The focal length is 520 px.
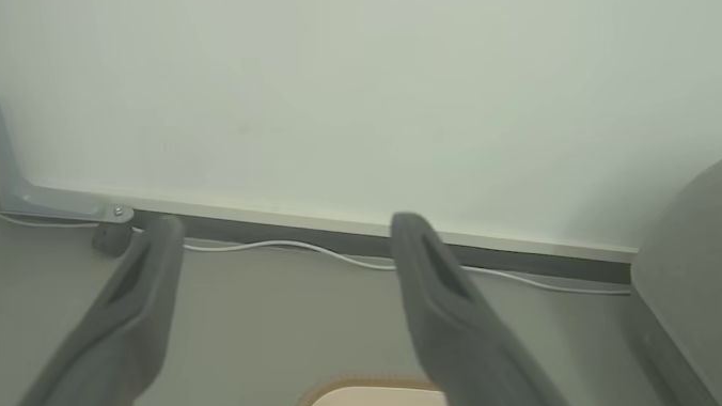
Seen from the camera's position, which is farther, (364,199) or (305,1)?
(364,199)

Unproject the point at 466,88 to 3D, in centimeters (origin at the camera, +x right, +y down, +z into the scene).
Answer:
(14.8, -16.3, 74.9)

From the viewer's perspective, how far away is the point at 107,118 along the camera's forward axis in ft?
2.42

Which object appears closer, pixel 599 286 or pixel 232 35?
pixel 232 35

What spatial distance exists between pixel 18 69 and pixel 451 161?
25.79 inches

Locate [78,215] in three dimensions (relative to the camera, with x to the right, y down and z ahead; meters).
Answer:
(-0.439, 0.019, 0.763)

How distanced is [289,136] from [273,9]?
0.624 ft

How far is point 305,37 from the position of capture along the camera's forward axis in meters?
0.69

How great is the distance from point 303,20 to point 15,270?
566mm

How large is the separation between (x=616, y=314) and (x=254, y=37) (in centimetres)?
72.4

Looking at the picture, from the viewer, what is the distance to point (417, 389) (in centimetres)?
49.8

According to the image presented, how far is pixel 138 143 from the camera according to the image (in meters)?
0.77

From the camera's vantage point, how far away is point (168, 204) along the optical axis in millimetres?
816

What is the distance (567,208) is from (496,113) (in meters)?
0.23

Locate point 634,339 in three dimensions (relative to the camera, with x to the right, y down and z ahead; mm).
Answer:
(423, 211, 852)

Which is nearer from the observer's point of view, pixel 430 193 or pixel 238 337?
pixel 238 337

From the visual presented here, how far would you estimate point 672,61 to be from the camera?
0.74m

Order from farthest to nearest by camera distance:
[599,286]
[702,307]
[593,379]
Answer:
1. [599,286]
2. [593,379]
3. [702,307]

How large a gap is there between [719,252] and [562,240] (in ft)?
0.96

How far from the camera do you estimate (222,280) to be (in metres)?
0.79

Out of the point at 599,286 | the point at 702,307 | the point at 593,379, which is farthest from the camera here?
the point at 599,286

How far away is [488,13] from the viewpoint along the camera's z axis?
0.69 meters

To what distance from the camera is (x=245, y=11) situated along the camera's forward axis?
0.66 meters
